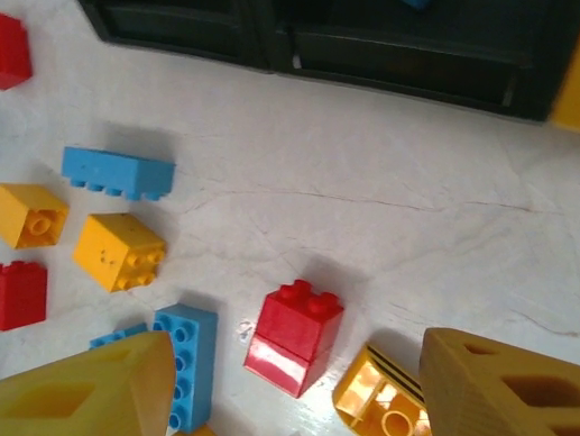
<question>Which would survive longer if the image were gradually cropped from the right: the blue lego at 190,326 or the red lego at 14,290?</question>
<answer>the red lego</answer>
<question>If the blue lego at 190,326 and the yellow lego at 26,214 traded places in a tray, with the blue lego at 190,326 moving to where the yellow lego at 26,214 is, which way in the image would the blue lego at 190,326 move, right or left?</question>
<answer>left</answer>
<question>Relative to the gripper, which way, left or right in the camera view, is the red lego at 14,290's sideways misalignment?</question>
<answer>left</answer>
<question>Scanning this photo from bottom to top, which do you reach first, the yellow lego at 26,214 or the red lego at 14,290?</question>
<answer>the red lego</answer>
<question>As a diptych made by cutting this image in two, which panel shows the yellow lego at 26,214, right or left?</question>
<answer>left</answer>
